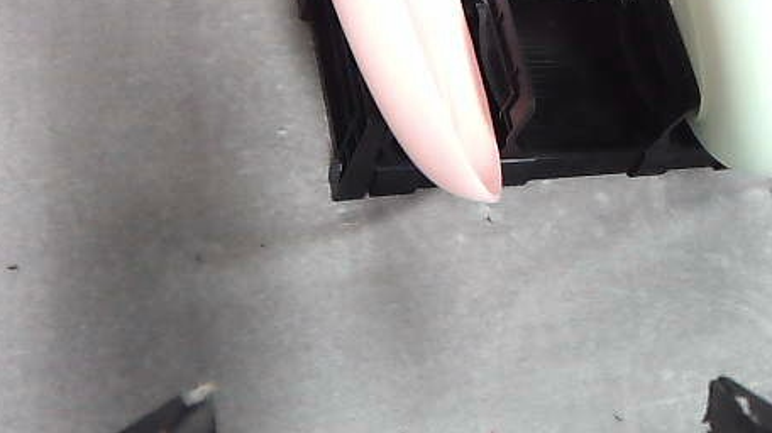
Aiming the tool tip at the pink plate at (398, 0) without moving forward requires 2.2 cm left and 5.1 cm up.
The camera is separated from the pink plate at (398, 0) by 24.8 cm.
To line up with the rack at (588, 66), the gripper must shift right.
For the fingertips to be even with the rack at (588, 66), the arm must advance 35.2 cm.
